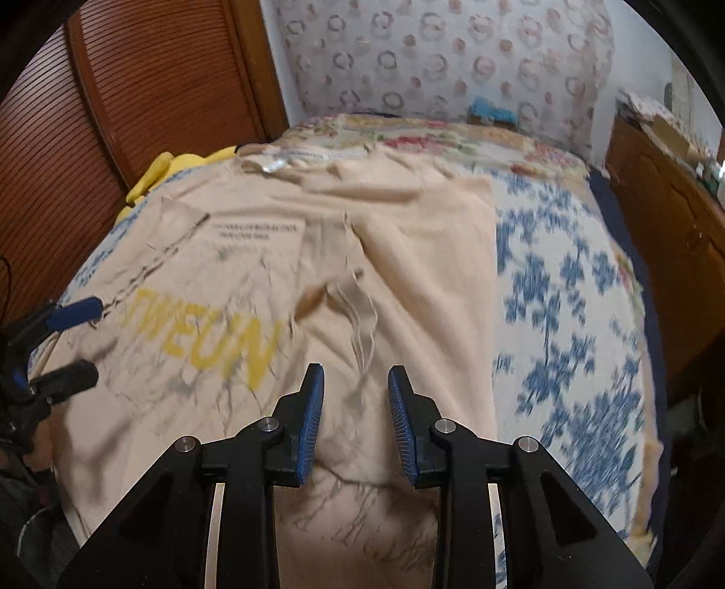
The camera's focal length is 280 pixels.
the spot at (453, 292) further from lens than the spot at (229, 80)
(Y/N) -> N
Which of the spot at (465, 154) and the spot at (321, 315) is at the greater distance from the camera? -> the spot at (465, 154)
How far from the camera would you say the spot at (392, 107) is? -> 161.4 centimeters
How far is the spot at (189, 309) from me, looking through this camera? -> 19.1 centimeters
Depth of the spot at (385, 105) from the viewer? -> 162.0 centimeters
